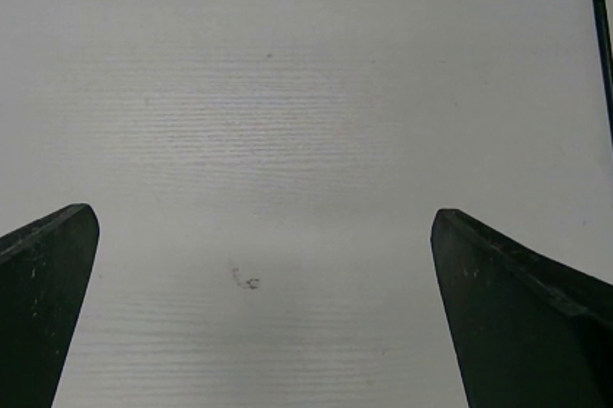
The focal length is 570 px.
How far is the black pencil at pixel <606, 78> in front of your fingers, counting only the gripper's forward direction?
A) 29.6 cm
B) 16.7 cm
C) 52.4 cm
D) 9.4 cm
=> B
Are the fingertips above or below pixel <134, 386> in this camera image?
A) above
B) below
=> A
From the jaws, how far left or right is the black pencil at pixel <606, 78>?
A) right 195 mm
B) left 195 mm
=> A
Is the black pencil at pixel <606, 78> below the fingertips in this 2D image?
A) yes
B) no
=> B
